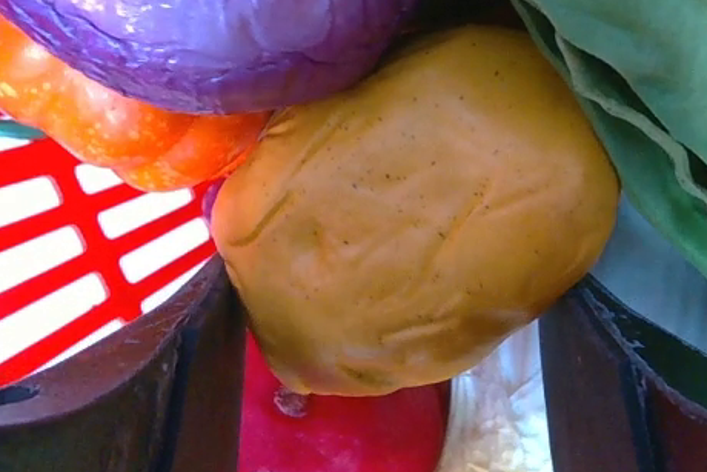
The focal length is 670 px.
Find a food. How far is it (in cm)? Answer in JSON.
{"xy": [414, 208], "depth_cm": 10.3}
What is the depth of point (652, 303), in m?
0.142
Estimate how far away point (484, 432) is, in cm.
16.6
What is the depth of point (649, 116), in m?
0.094
